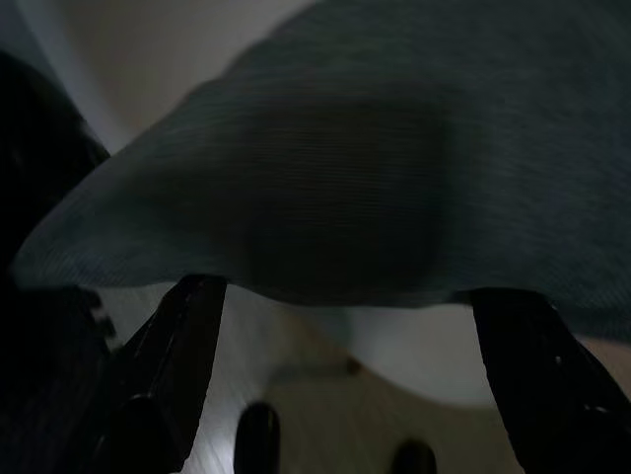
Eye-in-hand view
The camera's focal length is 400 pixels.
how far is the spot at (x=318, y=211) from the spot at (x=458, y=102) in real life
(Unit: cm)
Roughly 4.0 centimetres in a straight line.
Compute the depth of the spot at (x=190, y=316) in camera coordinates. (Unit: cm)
Around 8.2 centimetres.
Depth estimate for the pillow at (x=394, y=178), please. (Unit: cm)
Somewhere near 8.6 centimetres.
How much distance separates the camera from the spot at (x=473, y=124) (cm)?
Roughly 8.5 centimetres.
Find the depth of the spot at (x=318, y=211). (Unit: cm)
9.6 centimetres, roughly.
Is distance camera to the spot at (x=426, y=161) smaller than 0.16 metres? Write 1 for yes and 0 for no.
1
